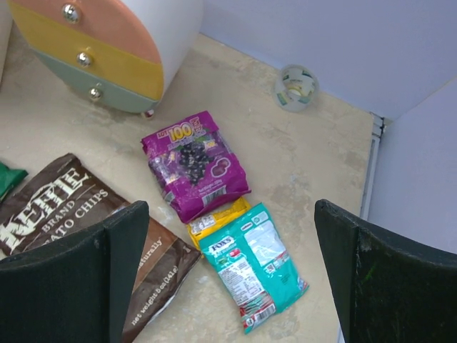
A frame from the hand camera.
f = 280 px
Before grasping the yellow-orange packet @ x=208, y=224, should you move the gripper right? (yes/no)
No.
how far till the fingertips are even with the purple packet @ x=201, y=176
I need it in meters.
0.206 meters.
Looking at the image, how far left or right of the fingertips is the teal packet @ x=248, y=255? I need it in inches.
Right: 1.0 inches.
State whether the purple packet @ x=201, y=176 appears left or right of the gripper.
Left.
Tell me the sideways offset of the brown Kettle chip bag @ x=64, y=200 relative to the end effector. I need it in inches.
Left: 10.0 inches.
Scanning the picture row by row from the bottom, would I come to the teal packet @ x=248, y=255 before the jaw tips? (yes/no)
Yes.
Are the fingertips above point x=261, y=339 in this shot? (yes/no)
Yes.
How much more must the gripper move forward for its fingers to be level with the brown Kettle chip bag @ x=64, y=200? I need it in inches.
6.0 inches.
